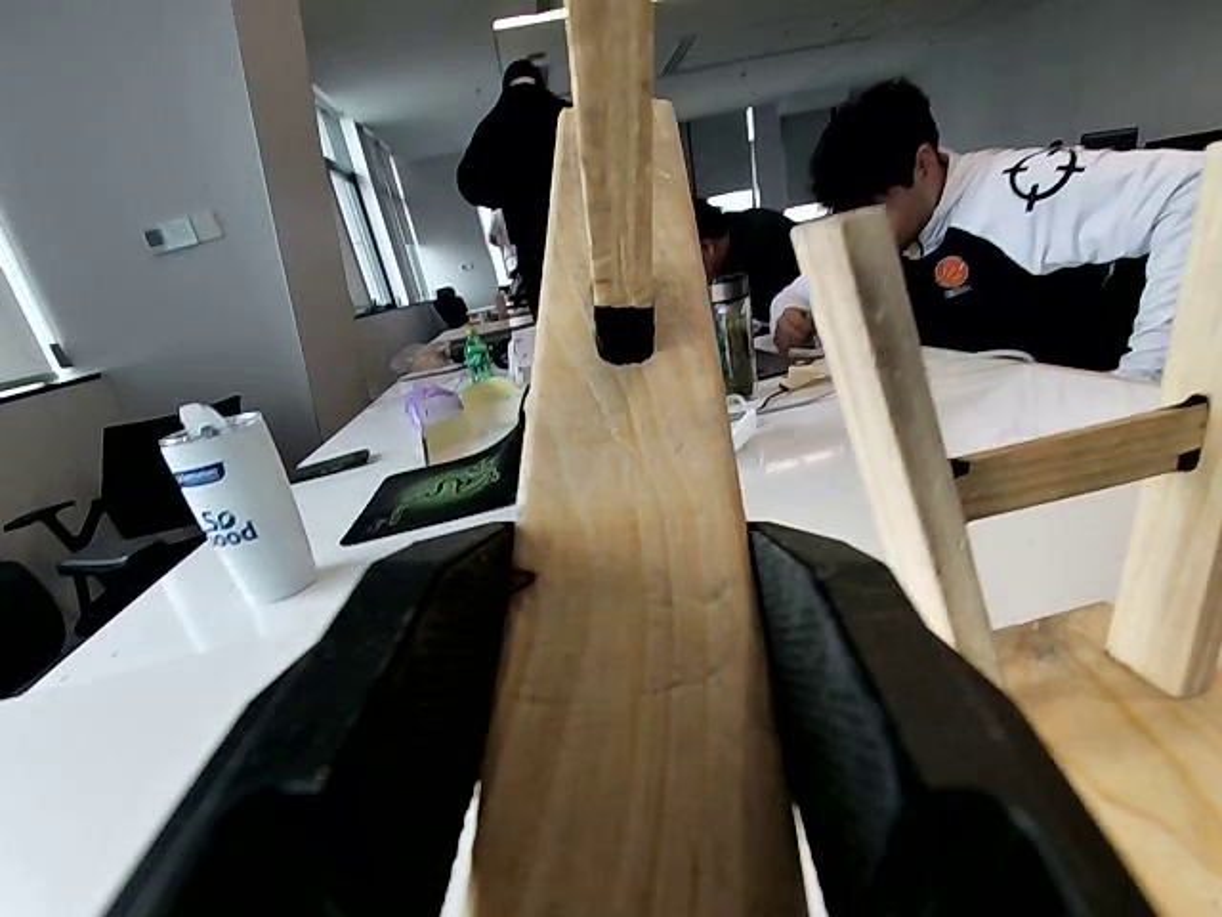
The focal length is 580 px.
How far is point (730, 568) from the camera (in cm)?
8.7
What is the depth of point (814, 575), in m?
0.071
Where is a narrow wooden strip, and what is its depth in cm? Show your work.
Location: (1075, 463)
Endpoints: (1078, 430), (1093, 492)
Span in pixels = sqrt((1093 - 1078)**2 + (492 - 430)**2) = 64 px
Physical span ~ 2.6 cm
Depth = focal length * physical span / span in pixels = 580 * 2.6 / 64 = 23.6 cm
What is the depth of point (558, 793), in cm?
7.1
